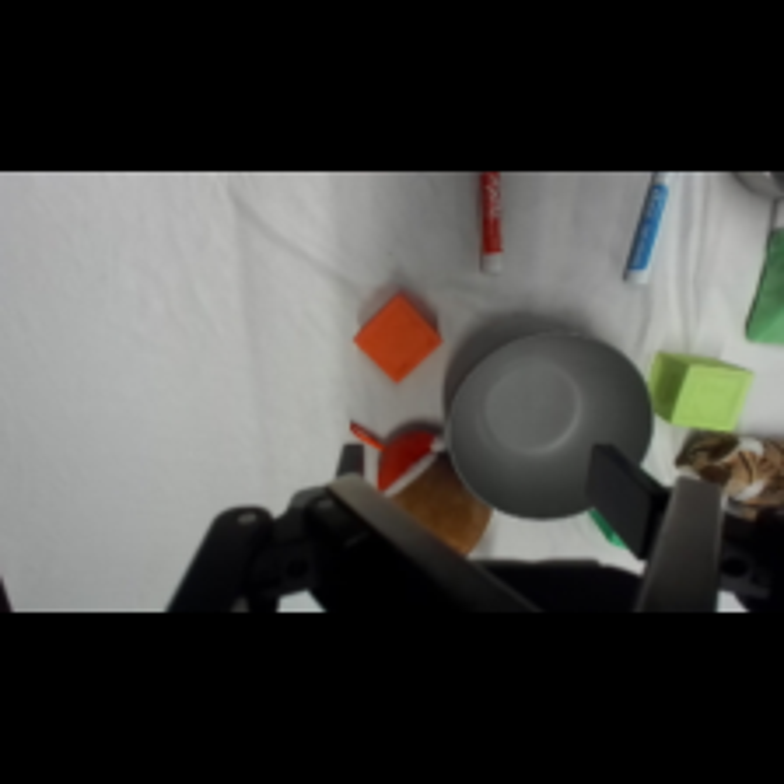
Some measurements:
If the arm adds an item to the left end of the row formed by the red pen at x=491, y=211 and the blue pen at x=642, y=250, which one does it go next to, the red pen at x=491, y=211 or the blue pen at x=642, y=250?
The red pen
False or true: from the camera, it is false that the red pen at x=491, y=211 is right of the blue pen at x=642, y=250?
True
